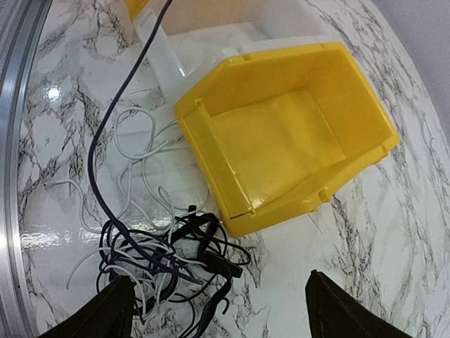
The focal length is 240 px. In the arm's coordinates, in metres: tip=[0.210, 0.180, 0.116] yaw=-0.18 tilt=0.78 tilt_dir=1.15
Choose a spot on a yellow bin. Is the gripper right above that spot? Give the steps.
Yellow bin: pixel (282, 124)
Spot straight below the gripper: (191, 265)
Offset right in the image ~ 0.093 m
Offset up in the image ~ 0.138 m
Image right, in the arm's axes = (cos(yaw), sin(yaw)) = (cos(-0.18), sin(-0.18)) = (0.984, -0.179)
Image up, in the arm's axes = (-sin(yaw), cos(yaw)) = (0.179, 0.984)
Move = offset right * image right + offset up * image up = 0.093 * (0.984, -0.179) + 0.138 * (0.179, 0.984) = (0.116, 0.119) m
Target = tip + move = (0.210, 0.180) + (0.116, 0.119) = (0.326, 0.299) m
Length of the move = sqrt(0.116**2 + 0.119**2) = 0.166 m
Lined up (within 0.02 m)? 0.166 >= 0.02, so no
